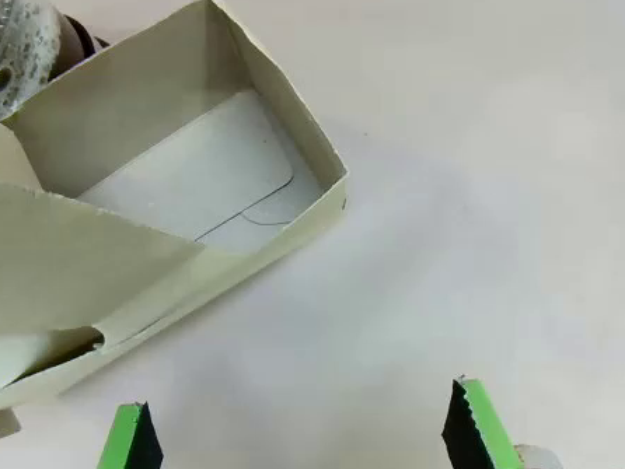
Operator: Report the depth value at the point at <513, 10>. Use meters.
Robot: About 0.255 meters.
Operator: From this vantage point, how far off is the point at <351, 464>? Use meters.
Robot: About 0.227 meters.
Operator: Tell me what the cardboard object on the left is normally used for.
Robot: Holding or packaging items
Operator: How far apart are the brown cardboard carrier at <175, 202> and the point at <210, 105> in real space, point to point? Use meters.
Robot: About 0.053 meters.
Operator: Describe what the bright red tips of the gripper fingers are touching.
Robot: The gripper fingertips are green, not red, and they aren't touching anything visible.
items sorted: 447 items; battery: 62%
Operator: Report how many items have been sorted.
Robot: 447 items
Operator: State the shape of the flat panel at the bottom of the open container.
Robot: Roughly rectangular, with a rounded corner
